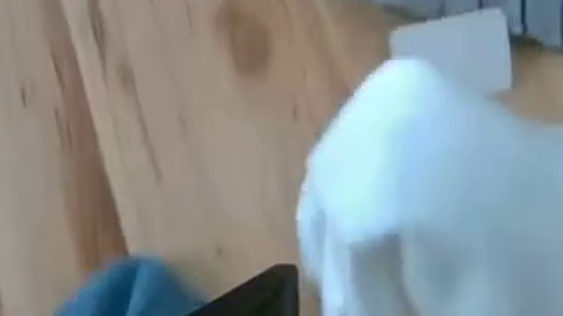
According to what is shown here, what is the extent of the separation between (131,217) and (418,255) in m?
0.124

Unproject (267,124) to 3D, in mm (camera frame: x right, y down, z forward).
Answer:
(-4, -13, 245)

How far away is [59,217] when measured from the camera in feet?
0.772

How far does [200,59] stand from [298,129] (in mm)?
50

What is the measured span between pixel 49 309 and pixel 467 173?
15.5cm

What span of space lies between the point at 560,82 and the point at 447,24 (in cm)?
5.7

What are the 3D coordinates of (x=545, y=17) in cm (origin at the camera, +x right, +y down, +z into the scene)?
(11.5, -6.2, 24.5)

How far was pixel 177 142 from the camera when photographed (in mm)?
244

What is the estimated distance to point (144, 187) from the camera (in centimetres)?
23.8

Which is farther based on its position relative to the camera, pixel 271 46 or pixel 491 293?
pixel 271 46

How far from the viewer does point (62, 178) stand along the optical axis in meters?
0.240

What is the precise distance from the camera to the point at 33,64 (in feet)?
0.844

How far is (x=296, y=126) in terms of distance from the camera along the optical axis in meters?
0.244

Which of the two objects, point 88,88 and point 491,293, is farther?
point 88,88

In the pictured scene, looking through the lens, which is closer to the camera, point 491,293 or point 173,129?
point 491,293

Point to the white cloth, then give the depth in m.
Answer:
(498,264), 0.154 m

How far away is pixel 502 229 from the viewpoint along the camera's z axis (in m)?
0.157

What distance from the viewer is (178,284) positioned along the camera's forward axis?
21.8cm
